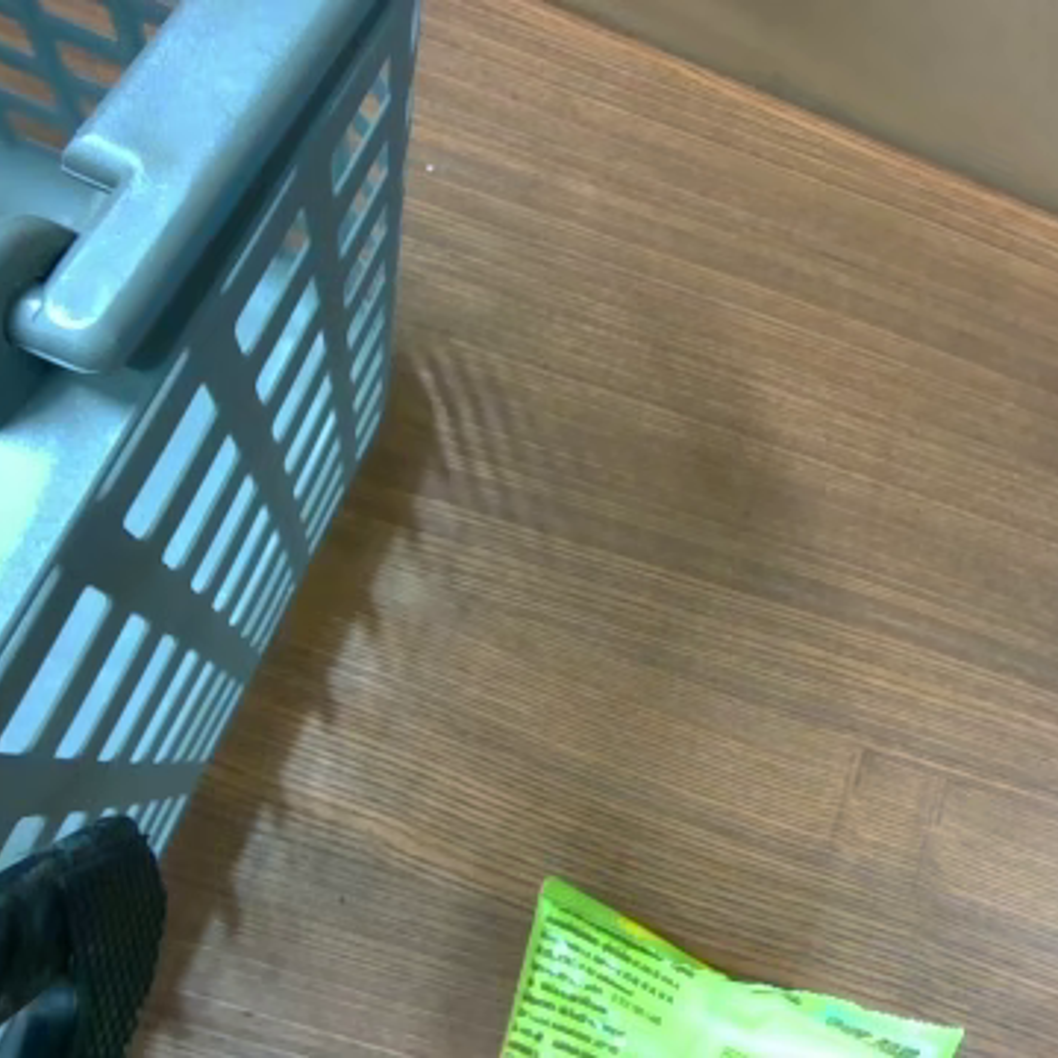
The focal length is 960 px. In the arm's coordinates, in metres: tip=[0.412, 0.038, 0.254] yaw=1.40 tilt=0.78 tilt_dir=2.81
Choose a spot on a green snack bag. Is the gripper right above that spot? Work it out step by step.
Green snack bag: at (615, 997)
Going straight down, the gripper lands at: (521, 847)
Offset right in the image ~ 0.031 m
Offset up in the image ~ -0.045 m
Image right, in the arm's axes = (cos(yaw), sin(yaw)) = (cos(1.40), sin(1.40)) = (0.170, 0.985)
Image up, in the arm's axes = (-sin(yaw), cos(yaw)) = (-0.985, 0.170)
Move = offset right * image right + offset up * image up = 0.031 * (0.170, 0.985) + (-0.045) * (-0.985, 0.170) = (0.050, 0.023) m
New position = tip + move = (0.412, 0.038) + (0.050, 0.023) = (0.462, 0.061) m
Distance to move = sqrt(0.050**2 + 0.023**2) = 0.055 m
Lined up (within 0.02 m)? 0.055 >= 0.02, so no
